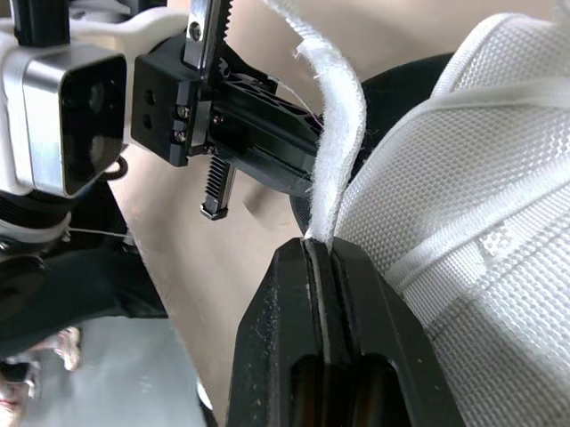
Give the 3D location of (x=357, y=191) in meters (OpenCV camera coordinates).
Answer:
(0.022, -0.008, 0.103)

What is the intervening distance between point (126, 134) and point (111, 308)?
61.8 cm

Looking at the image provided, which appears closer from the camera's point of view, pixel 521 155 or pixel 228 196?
pixel 521 155

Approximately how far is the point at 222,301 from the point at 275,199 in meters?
0.069

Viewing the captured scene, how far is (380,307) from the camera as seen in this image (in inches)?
2.63

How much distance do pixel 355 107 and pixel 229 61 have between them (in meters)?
0.084

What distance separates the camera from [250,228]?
0.195m

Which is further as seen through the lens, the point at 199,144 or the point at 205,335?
the point at 205,335

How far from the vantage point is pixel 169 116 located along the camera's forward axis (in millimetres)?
130

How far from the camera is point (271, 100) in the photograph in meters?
0.137

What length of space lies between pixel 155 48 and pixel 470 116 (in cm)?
11.7

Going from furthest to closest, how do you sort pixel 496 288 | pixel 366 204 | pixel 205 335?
pixel 205 335
pixel 366 204
pixel 496 288

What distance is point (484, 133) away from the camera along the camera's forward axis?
0.293ft

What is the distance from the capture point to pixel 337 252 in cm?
8.6

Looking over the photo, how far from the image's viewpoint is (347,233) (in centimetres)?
10.3

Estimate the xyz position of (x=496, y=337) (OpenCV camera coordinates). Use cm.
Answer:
(4.4, 2.5, 7.2)

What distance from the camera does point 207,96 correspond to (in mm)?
132
